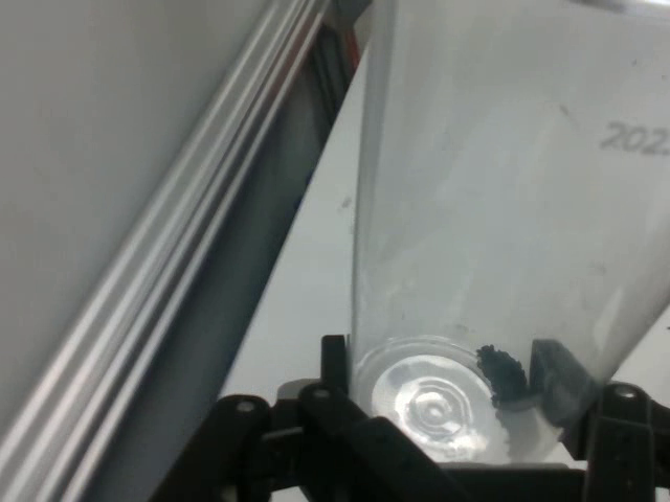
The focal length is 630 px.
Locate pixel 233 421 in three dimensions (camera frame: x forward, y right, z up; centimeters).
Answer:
(12.1, -1.9, -3.3)

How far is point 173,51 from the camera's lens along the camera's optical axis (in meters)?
0.704

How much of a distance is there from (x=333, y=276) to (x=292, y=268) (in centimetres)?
3.7

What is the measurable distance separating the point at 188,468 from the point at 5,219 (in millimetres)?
470

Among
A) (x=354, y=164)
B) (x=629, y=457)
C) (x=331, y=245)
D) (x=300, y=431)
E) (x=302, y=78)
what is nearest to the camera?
(x=629, y=457)

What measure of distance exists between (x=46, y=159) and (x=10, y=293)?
0.117 m

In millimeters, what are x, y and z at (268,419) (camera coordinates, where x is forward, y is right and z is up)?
(129, -14, -35)

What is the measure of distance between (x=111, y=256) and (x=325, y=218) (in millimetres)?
224

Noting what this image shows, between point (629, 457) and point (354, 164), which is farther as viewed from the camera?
point (354, 164)

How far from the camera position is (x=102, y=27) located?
59.6cm

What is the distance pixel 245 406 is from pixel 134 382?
462 mm

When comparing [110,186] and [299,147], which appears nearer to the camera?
[110,186]

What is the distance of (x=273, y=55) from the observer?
831 mm

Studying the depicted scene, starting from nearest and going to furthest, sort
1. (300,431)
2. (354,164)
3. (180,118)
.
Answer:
(300,431)
(354,164)
(180,118)

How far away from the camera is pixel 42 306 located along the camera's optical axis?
0.542 m

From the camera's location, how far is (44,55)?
53.3 centimetres

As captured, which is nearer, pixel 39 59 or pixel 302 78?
pixel 39 59

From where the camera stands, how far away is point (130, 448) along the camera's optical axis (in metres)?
0.610

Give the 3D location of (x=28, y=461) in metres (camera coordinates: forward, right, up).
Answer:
(0.470, -0.226, -0.156)

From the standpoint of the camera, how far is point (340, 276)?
0.493 meters

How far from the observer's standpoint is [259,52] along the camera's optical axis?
830 mm

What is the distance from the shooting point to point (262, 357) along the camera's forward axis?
0.457m

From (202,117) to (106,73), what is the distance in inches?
6.05
